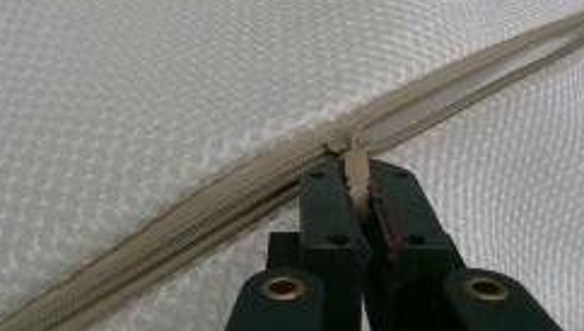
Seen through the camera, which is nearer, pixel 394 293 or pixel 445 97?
pixel 394 293

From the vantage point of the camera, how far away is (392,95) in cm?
14.0

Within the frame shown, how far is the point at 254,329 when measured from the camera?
0.204 feet

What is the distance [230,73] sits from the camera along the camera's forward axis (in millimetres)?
139

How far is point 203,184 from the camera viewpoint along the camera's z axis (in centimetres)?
10.6

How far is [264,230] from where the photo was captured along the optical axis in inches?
4.39

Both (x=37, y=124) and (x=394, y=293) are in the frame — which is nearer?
(x=394, y=293)

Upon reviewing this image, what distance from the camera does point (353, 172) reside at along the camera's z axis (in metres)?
0.104

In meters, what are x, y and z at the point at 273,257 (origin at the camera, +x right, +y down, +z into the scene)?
(-0.003, 0.015, 0.085)

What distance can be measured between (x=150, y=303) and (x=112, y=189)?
0.078 feet

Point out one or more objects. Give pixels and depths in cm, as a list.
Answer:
- zipper (517, 56): 17.7 cm

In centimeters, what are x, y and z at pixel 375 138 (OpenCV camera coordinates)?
(2.2, -0.7, 13.8)

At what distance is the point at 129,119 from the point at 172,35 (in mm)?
42

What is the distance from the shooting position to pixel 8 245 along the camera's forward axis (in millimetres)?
99

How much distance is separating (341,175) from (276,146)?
2.1 cm

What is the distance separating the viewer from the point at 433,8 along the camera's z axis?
16.4 cm

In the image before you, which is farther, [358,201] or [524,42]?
[524,42]

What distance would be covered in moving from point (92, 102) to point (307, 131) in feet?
0.176
